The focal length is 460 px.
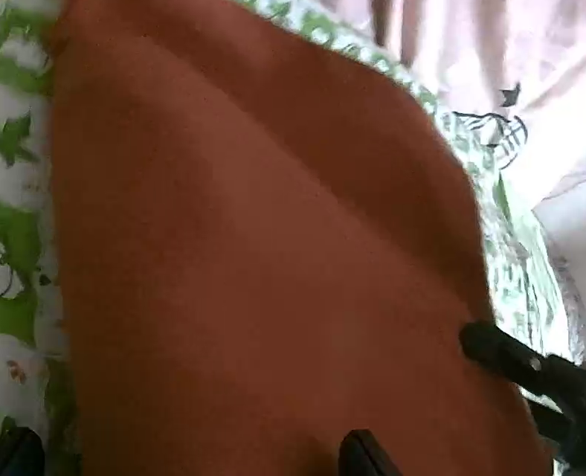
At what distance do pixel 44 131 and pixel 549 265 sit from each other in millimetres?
789

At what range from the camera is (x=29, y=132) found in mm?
130

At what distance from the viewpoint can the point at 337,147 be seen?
0.210 m

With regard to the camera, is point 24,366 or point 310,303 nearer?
point 24,366

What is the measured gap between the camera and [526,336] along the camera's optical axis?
0.440 meters

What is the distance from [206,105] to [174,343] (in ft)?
0.294

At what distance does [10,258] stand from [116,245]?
30mm

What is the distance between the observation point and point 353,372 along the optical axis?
5.97 inches

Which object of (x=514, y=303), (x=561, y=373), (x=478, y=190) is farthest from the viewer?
(x=478, y=190)

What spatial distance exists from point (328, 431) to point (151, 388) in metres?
0.058

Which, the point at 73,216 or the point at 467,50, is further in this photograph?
the point at 467,50

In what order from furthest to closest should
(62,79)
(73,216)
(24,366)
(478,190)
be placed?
(478,190) > (62,79) > (73,216) > (24,366)

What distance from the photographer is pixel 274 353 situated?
12.9 cm

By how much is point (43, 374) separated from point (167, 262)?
0.146 ft

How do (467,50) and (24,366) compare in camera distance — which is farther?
(467,50)

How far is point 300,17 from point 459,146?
0.849ft

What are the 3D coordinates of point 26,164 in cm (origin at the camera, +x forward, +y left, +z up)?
(12.4, 8.1, 2.5)

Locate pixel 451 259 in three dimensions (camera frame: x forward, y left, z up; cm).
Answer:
(21.7, -7.8, -0.8)

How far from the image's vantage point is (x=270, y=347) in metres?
0.129

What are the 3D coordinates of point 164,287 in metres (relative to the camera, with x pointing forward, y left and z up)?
(0.115, 0.033, -0.013)

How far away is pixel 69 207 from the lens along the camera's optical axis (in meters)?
0.120

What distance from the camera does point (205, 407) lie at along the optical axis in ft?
0.345

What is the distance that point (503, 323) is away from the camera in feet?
1.275
